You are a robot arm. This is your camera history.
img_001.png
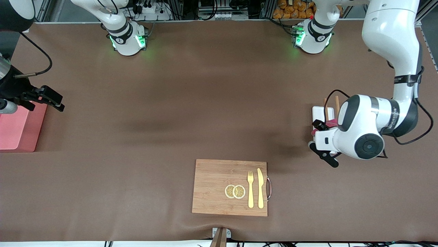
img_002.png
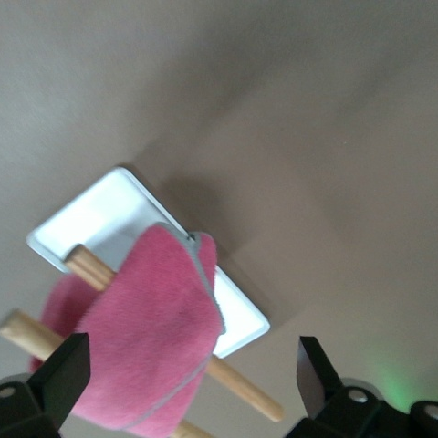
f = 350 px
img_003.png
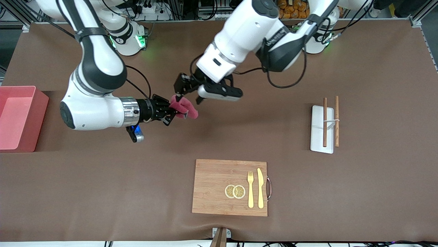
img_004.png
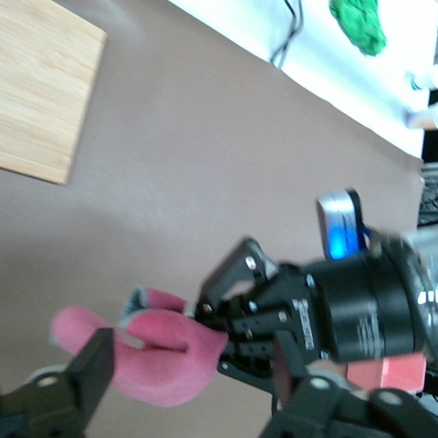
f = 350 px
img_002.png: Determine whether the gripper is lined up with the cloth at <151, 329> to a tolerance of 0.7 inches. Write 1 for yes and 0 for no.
0
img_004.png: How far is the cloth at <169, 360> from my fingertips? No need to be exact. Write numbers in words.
two inches
